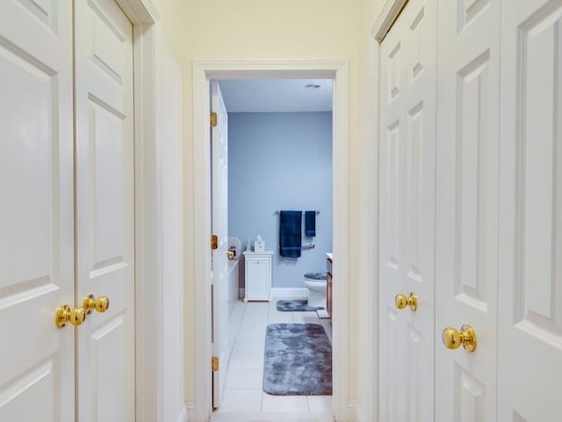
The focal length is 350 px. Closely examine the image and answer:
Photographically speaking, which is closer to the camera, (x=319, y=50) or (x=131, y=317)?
(x=131, y=317)

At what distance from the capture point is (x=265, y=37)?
6.39ft

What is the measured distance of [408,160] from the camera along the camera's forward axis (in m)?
1.27

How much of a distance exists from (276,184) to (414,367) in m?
3.91

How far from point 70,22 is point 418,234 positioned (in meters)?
1.24

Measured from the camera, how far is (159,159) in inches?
58.7

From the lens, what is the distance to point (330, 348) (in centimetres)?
306

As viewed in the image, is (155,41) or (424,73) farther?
(155,41)

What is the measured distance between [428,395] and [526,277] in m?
0.62

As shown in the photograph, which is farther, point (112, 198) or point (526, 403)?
point (112, 198)

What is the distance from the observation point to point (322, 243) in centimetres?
502

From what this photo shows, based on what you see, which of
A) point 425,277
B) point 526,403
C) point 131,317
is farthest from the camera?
point 131,317

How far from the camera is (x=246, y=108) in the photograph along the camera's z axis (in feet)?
15.6

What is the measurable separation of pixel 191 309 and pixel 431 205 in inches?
55.6

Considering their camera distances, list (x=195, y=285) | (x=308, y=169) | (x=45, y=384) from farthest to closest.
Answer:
(x=308, y=169), (x=195, y=285), (x=45, y=384)

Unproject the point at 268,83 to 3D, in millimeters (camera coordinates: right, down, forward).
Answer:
(-142, -1406, 3837)

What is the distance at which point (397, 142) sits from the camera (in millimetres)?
1395

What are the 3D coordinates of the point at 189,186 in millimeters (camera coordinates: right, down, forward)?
(-513, -138, 1939)

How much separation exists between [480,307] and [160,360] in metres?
1.27

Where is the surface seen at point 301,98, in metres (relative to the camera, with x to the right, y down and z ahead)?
(0.26, -1.41, 4.34)

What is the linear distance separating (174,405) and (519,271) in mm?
1683

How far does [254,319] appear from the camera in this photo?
3.92m

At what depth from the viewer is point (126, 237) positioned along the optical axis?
137 cm
